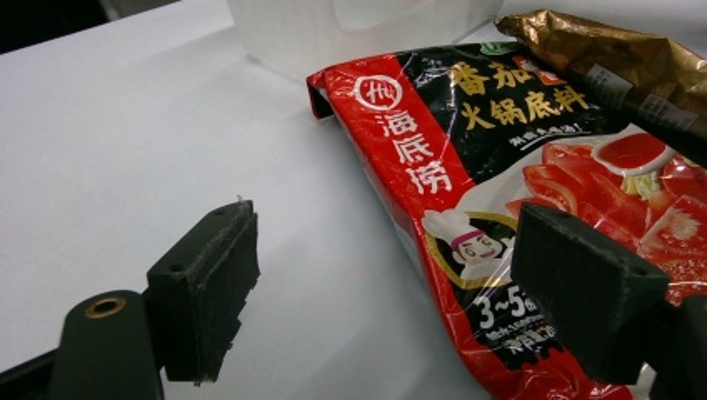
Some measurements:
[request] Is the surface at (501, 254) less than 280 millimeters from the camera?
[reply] Yes.
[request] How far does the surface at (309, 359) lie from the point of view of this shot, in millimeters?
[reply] Roughly 132 millimeters.
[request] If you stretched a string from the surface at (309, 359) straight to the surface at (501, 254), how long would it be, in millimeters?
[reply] Roughly 78 millimeters.
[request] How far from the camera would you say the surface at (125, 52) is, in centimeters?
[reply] Roughly 30.4 centimeters.
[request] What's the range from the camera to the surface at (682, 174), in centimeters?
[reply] Roughly 15.3 centimeters.
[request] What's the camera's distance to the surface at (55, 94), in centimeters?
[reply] Roughly 26.2 centimeters.
